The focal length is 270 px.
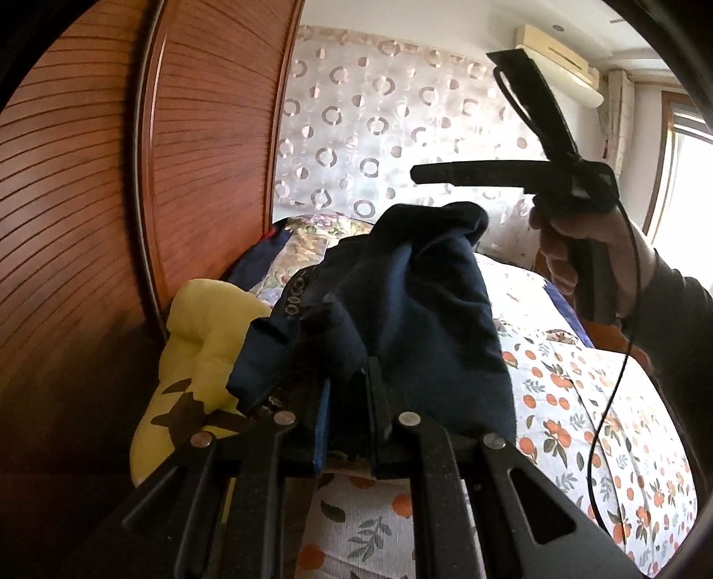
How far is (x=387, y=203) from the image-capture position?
73.45 inches

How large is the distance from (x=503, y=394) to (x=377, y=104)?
75.51 inches

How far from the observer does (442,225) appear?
21.4cm

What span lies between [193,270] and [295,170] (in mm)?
1463

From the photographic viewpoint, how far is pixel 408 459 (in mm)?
65

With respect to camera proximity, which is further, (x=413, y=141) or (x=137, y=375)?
(x=413, y=141)

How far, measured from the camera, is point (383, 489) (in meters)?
0.155

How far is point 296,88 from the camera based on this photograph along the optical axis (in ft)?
4.753

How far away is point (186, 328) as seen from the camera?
33.6cm

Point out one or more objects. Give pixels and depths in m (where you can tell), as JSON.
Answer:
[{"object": "orange-fruit sheet", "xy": [579, 422]}, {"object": "air conditioner", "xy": [556, 58]}, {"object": "wooden slatted wardrobe", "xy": [178, 156], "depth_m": 0.409}, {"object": "dark navy garment", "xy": [424, 311], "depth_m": 0.174}, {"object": "yellow plush toy", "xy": [200, 338], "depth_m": 0.330}, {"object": "circle-patterned curtain", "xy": [379, 124], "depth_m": 1.571}]

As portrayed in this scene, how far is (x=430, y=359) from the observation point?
0.515 ft

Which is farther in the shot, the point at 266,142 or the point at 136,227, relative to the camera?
the point at 266,142

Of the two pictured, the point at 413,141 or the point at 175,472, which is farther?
the point at 413,141

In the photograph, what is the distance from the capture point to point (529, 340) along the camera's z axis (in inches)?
12.91

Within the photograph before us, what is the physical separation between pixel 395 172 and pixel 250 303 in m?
1.696

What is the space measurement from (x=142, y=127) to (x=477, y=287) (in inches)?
19.70

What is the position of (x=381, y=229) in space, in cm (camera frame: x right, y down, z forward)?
(2.8, -6.2, 23.5)

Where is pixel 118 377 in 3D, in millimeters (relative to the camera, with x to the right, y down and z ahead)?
(-414, 139, 350)
